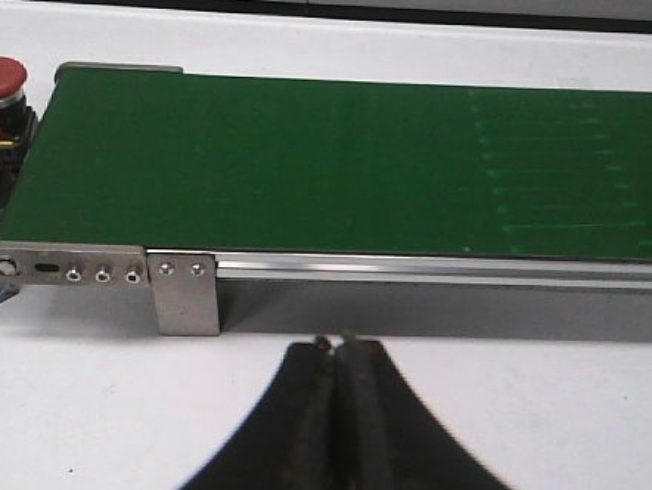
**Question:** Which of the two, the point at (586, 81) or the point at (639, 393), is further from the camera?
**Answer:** The point at (586, 81).

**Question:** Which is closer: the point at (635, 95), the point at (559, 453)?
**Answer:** The point at (559, 453).

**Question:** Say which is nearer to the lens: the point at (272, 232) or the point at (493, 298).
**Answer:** The point at (272, 232).

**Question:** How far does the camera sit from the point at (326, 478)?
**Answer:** Approximately 9 cm.

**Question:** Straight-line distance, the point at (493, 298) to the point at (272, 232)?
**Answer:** Approximately 15 cm.

